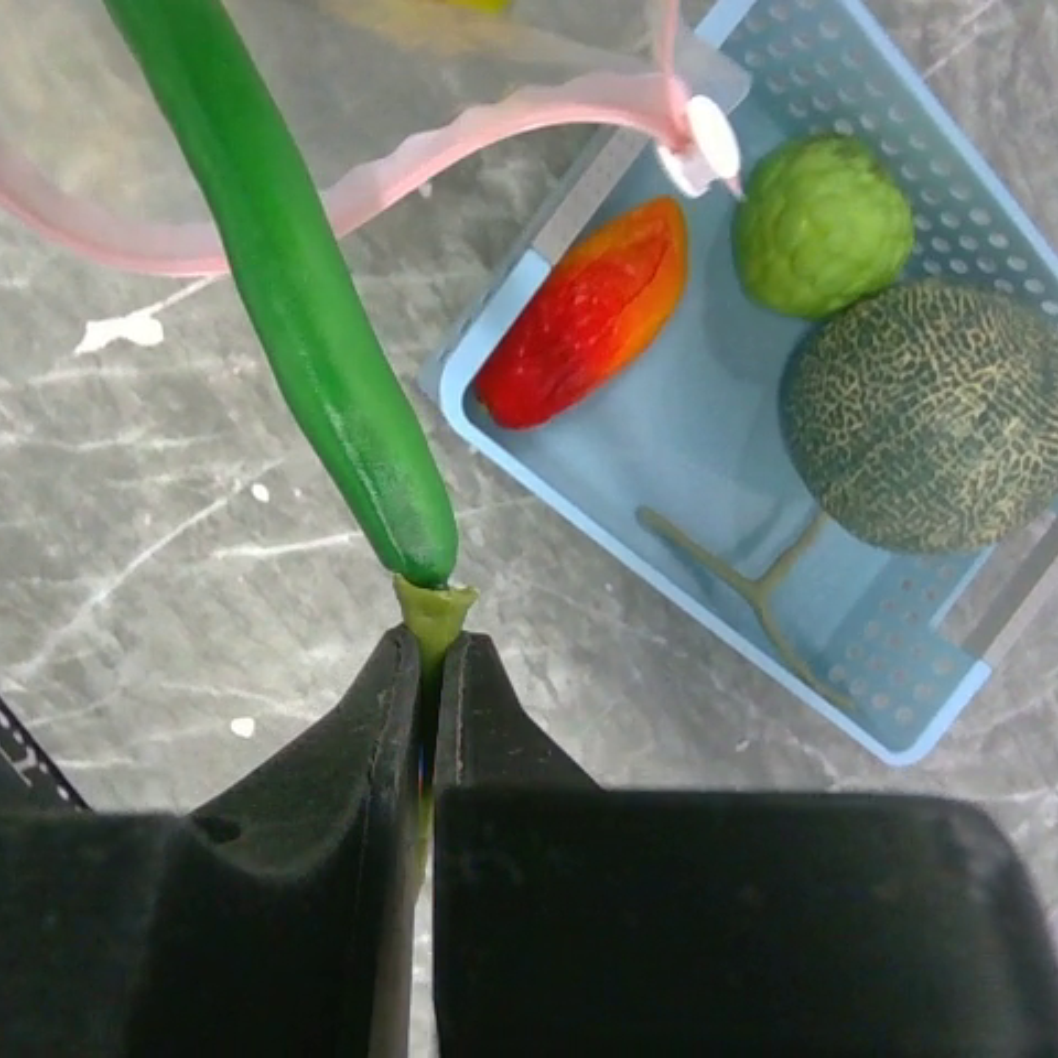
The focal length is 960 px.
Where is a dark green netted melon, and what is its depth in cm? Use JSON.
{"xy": [933, 386], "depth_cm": 36.5}
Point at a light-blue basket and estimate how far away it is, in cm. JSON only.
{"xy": [666, 446], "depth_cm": 45.2}
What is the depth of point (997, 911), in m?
0.032
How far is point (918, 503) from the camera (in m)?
0.382
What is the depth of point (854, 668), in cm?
48.7
